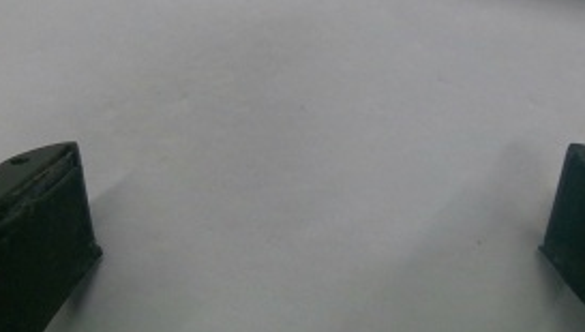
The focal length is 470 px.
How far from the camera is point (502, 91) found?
0.370 feet

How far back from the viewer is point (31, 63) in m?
0.11

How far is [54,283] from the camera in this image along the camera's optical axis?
7.4 centimetres

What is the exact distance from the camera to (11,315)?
0.06 m

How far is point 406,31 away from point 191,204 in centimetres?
6.9

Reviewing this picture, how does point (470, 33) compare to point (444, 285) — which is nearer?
point (444, 285)

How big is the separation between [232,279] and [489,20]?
0.302 feet

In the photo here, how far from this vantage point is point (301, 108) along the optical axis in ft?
0.36

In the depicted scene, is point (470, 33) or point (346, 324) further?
point (470, 33)

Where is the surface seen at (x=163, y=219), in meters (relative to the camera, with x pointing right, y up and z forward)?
(-0.027, -0.011, 0.098)

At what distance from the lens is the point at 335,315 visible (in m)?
0.09

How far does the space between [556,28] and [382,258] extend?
7.8 centimetres

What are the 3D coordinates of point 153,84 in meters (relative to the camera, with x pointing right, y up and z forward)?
(-0.033, 0.019, 0.111)

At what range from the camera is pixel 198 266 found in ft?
0.31

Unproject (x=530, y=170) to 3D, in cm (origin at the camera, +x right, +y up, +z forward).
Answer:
(5.4, -0.1, 10.5)

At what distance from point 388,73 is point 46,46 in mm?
85

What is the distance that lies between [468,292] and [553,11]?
0.08m

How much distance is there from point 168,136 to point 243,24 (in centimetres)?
3.5

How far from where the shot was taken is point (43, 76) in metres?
0.11

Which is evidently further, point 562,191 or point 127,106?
point 127,106

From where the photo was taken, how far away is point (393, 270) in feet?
0.31
